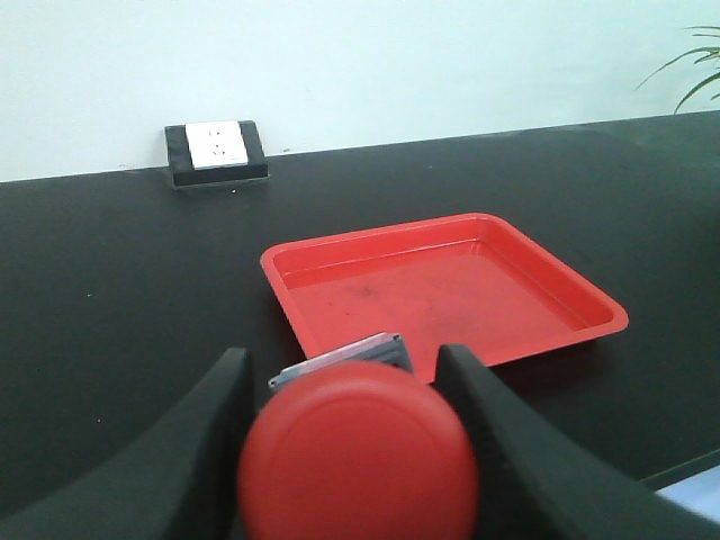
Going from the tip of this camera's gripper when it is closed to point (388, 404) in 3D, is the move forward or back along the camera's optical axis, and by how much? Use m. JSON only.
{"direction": "back", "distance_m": 0.031}

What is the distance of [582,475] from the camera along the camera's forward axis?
0.07 meters

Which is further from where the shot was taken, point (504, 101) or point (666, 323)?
point (504, 101)

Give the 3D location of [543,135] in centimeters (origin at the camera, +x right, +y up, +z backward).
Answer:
(40.2, 22.8, -115.6)

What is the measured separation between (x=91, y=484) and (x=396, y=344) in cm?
19.9

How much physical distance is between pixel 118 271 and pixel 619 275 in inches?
23.90

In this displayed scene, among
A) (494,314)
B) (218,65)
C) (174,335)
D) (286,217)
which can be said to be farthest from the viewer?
(218,65)

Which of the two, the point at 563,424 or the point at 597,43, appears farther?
the point at 597,43

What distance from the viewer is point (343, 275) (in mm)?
663

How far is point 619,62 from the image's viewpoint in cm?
119.5

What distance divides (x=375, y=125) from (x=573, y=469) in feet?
3.29

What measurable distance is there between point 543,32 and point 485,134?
0.22 m

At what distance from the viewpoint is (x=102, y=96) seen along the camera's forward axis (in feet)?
2.79

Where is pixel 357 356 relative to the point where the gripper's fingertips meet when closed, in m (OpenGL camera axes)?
(0.005, -0.044, -0.250)

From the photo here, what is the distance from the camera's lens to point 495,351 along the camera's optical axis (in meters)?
0.52

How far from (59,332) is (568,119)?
42.38 inches

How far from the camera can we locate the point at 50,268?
658 mm

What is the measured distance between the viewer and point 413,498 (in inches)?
2.61

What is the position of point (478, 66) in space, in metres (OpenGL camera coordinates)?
(0.247, 0.342, -1.068)

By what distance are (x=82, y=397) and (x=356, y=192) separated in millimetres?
508

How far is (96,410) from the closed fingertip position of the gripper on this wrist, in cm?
42.9

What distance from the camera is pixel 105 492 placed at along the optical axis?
0.228ft

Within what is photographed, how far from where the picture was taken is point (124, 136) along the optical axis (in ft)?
2.92

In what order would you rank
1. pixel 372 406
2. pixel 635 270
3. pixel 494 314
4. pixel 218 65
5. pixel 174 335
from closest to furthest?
pixel 372 406 → pixel 174 335 → pixel 494 314 → pixel 635 270 → pixel 218 65

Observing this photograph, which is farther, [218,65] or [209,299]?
[218,65]

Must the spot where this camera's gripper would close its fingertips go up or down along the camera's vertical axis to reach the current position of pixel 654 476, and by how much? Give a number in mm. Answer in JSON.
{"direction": "down", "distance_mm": 152}

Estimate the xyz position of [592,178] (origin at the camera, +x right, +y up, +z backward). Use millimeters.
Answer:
(418, 116, -962)
